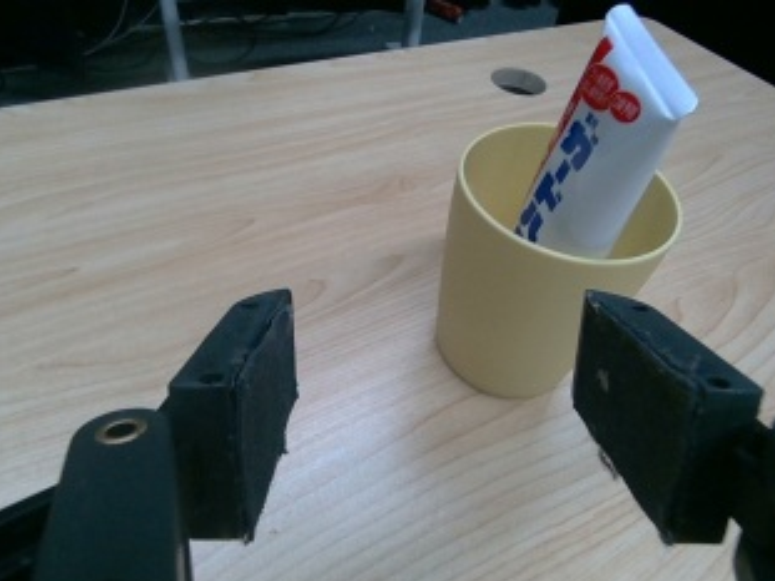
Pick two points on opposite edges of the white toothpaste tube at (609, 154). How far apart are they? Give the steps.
Physical size ≈ 6.6 cm
Opposite edges: (567, 252), (657, 46)
Size in the image = √((657 − 567)² + (252 − 46)²) = 225 px
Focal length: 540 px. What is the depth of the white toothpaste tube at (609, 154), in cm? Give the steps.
Distance from the camera = focal length × physical size ÷ size in the image = 540 × 6.6 ÷ 225 = 15.8 cm
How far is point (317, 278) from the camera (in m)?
0.30
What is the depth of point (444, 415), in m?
0.25
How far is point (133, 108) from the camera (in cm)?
38.8
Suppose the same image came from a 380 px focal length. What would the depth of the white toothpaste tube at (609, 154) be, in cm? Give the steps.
Distance from the camera = focal length × physical size ÷ size in the image = 380 × 6.6 ÷ 225 = 11.1 cm
